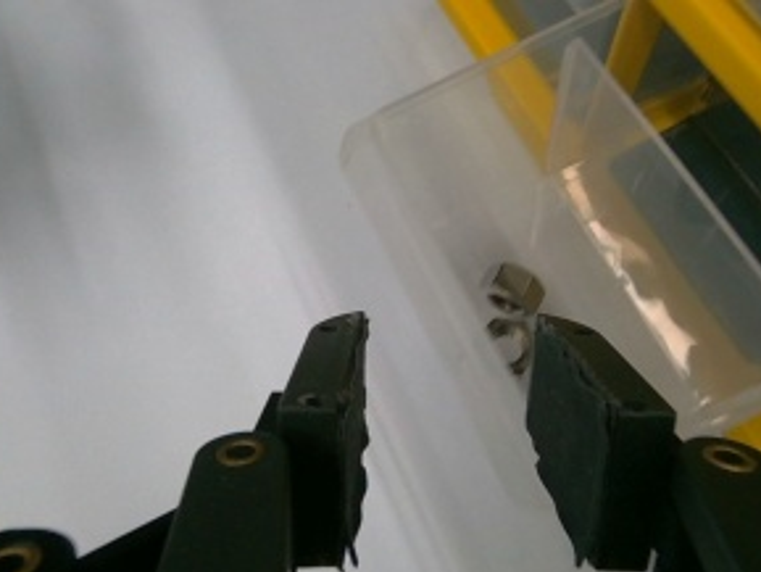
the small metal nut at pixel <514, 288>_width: 1 inch
